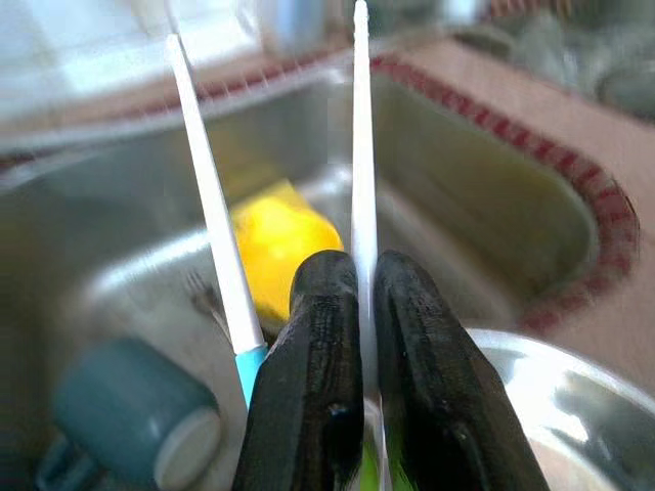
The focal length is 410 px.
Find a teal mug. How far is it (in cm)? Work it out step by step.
Position in the image: (135, 418)
Opposite edges: (54, 414), (217, 414)
Size in pixels = 217 - 54 = 163 px
Actual size ≈ 11.1 cm
Depth = focal length · actual size / size in pixels = 410 · 11.1 / 163 = 27.9 cm
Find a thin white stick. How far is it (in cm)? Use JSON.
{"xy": [237, 301], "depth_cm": 10.3}
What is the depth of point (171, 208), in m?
0.422
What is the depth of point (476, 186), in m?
0.355
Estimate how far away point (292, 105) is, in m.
0.418
